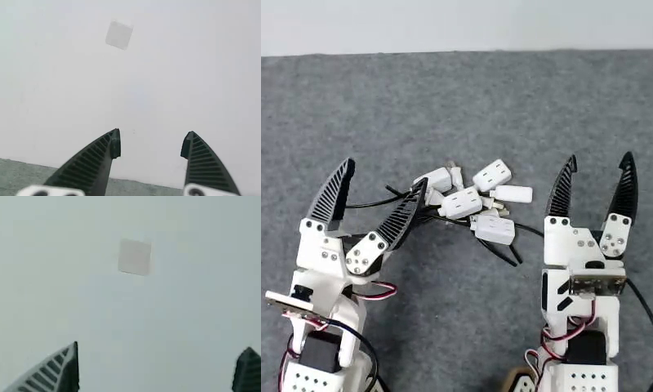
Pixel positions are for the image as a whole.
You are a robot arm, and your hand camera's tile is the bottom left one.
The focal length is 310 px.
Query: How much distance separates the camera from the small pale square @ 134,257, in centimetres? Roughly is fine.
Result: Around 53cm.
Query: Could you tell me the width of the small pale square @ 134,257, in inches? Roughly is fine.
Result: Around 2in.
